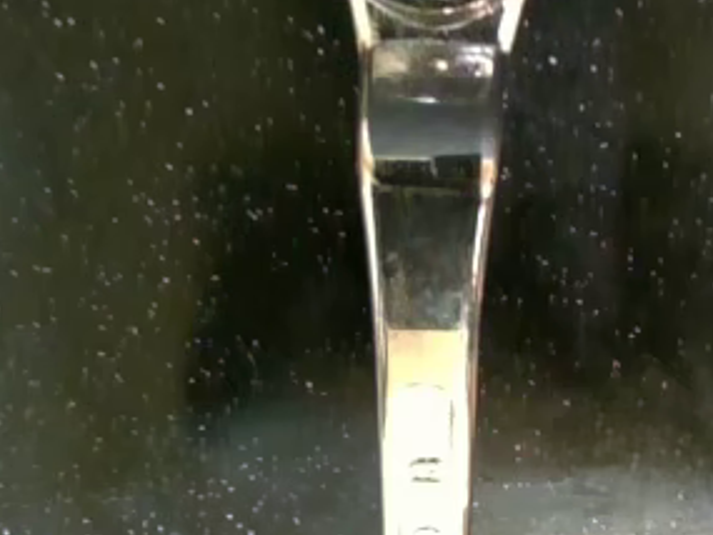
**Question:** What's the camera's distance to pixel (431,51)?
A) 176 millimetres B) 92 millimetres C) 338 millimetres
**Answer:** B

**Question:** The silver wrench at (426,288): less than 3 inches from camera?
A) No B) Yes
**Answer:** A

